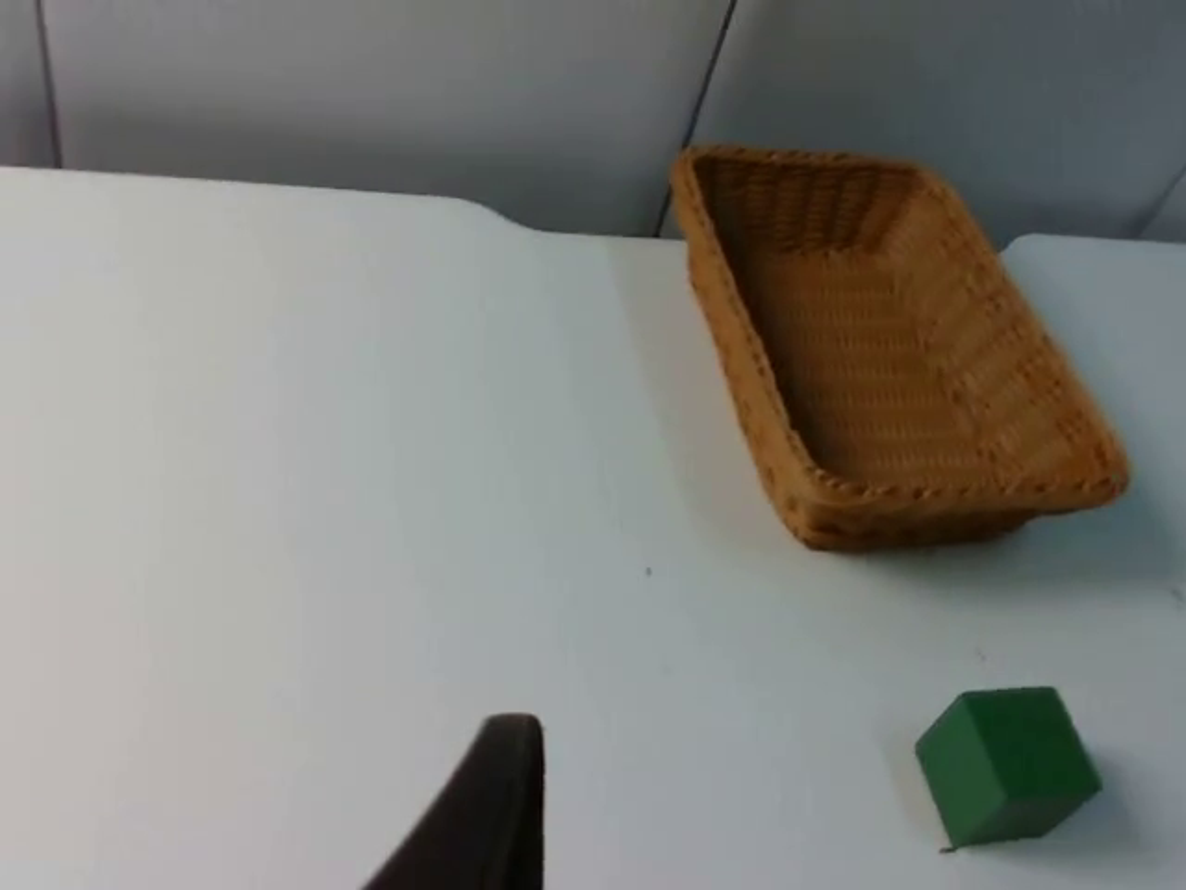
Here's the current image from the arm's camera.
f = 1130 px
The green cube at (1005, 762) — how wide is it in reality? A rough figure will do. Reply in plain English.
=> Close to 3 in.
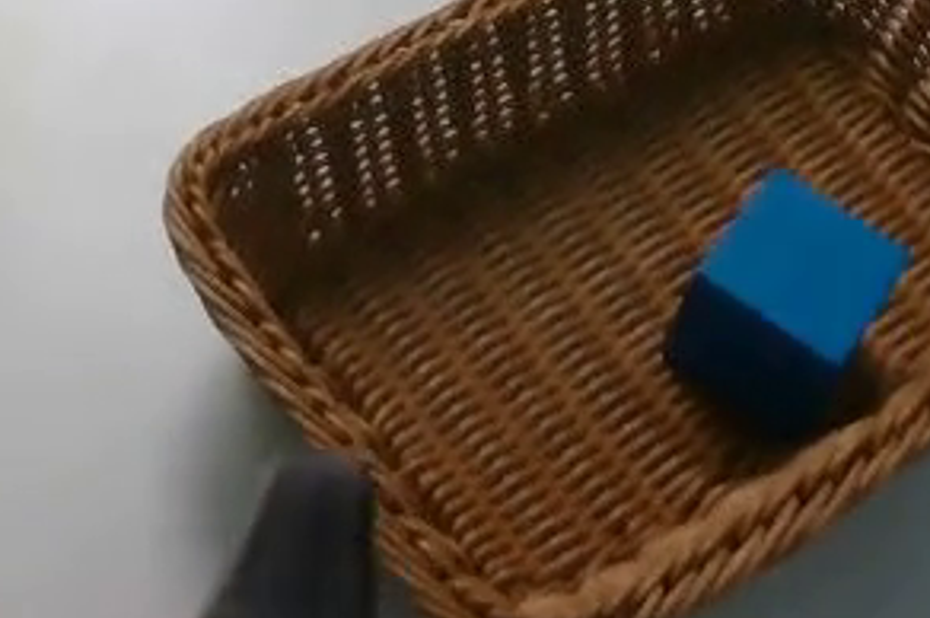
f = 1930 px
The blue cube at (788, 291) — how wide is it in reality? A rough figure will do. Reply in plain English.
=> Close to 2 in.
